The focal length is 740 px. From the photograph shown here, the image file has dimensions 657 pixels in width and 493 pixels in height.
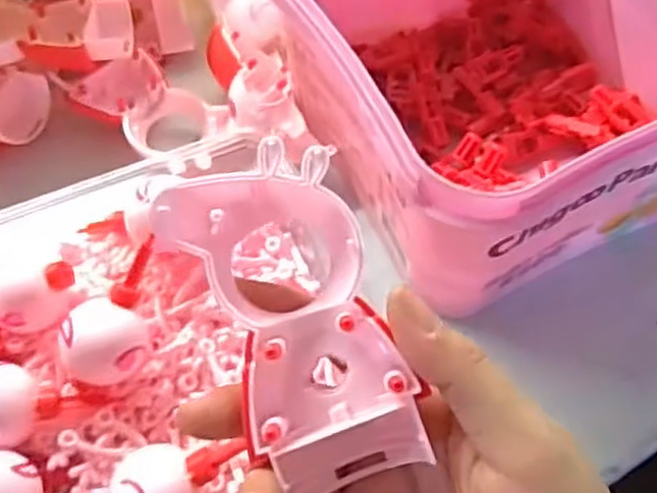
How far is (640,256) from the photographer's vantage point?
37.2 cm

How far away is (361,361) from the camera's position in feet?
0.774

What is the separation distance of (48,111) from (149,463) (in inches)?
9.00

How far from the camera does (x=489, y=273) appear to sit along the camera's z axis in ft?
1.086

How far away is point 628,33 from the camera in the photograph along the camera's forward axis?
15.40 inches

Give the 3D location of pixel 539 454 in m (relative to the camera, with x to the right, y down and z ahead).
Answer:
(0.058, 0.056, 0.204)

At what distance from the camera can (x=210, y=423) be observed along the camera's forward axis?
0.216 m

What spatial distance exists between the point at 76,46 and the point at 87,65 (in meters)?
0.014

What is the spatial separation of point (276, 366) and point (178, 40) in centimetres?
28.4

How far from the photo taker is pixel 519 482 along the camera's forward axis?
204mm

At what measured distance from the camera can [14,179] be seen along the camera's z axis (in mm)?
422

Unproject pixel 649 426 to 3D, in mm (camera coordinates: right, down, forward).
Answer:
(143, 79, 327)

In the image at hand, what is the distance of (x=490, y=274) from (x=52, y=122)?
10.48 inches

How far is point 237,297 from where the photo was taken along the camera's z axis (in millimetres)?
230

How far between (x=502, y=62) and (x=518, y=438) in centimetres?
27.3

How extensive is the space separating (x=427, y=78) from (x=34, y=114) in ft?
0.717

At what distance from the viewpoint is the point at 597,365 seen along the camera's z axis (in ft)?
1.139

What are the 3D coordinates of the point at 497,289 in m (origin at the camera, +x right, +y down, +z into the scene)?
(0.080, 0.020, 0.346)
